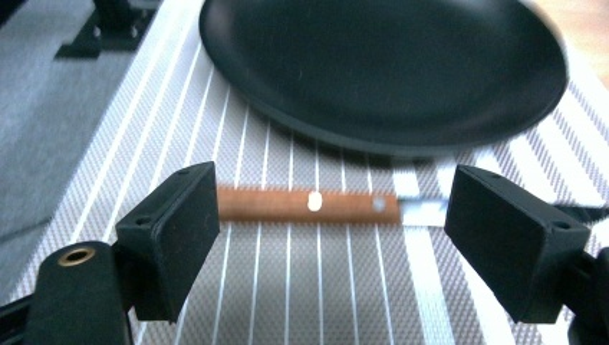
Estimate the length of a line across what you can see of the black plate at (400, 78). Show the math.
True size ≈ 17.4 cm
Edge pixels: (226, 78), (566, 78)
Apparent size = 566 - 226 = 340 px
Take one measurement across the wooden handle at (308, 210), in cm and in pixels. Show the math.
True size ≈ 1.3 cm
Edge pixels: (308, 222), (309, 192)
Apparent size = √((309 - 308)² + (222 - 192)²) = 30 px
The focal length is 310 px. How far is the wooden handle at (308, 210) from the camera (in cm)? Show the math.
Depth = focal length × true size / apparent size = 310 × 1.3 / 30 = 13.4 cm
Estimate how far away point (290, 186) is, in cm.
14.7
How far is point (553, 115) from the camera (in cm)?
18.3
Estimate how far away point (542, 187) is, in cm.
15.3
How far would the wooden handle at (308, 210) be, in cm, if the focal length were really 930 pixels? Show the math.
Depth = focal length × true size / apparent size = 930 × 1.3 / 30 = 40.3 cm
